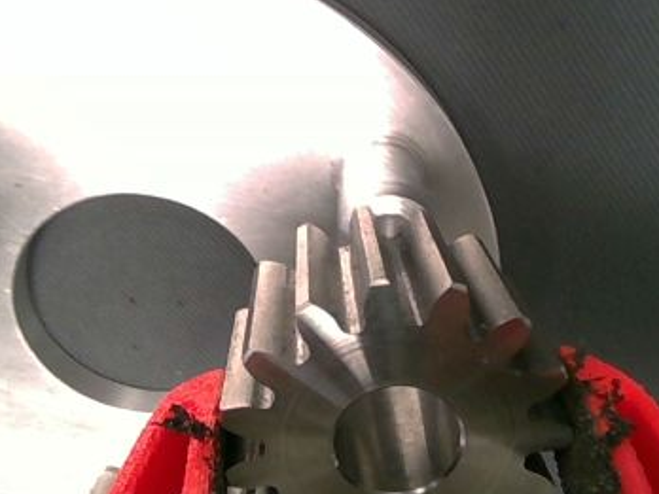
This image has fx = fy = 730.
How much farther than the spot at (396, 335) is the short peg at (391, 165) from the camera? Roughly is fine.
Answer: 4 centimeters
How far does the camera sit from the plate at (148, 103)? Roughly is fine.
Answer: 12 centimeters
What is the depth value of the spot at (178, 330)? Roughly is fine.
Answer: 15 centimeters
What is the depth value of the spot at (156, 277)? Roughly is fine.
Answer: 14 centimeters
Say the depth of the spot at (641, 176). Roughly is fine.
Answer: 13 centimeters
